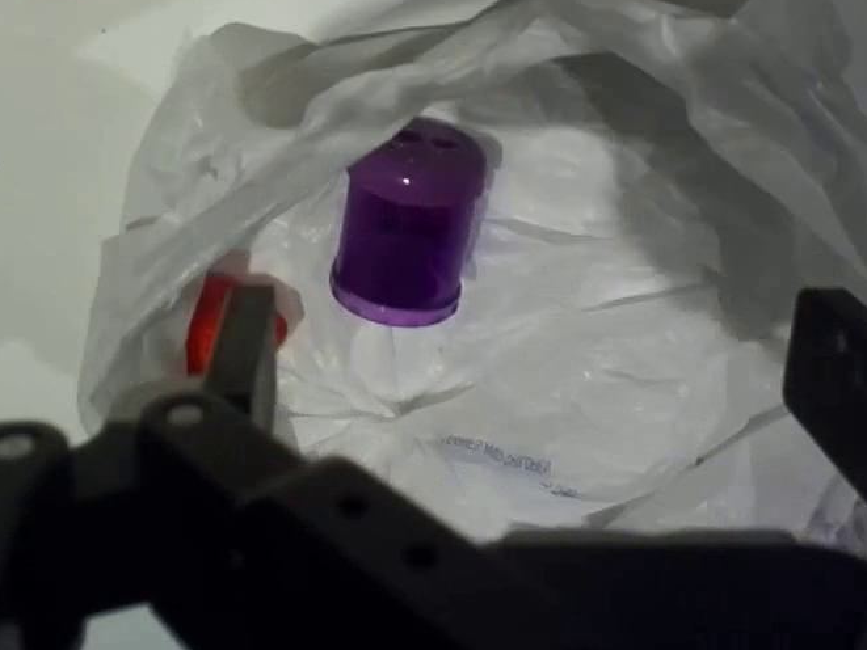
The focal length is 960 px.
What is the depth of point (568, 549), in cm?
9.5
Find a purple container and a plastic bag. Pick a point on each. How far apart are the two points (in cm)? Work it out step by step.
Purple container: pixel (417, 180), depth ≈ 29.3 cm
Plastic bag: pixel (702, 186), depth ≈ 32.7 cm
Difference across the image ≈ 9.9 cm
Depth difference = 32.7 − 29.3 = 3.4 cm
Distance = √(difference across the image² + depth difference²) = √(9.9² + 3.4²) = 10.5 cm
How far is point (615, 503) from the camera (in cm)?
39.1
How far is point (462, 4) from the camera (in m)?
0.314
